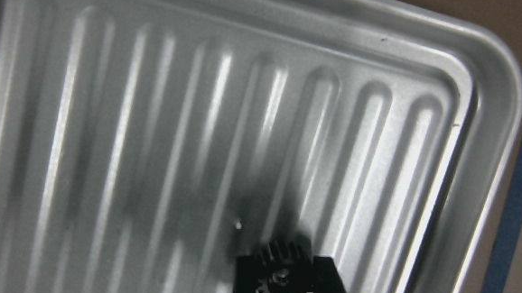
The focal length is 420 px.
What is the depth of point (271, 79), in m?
0.148
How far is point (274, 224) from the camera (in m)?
0.157
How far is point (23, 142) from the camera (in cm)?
14.5
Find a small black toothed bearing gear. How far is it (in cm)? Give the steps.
Pixel: (284, 265)
Edges: (259, 275), (310, 272)
Apparent size = sqrt((310 - 259)^2 + (275 - 272)^2) = 51 px
Real size: about 1.8 cm
Distance = focal length * real size / apparent size = 420 * 1.8 / 51 = 14.8 cm
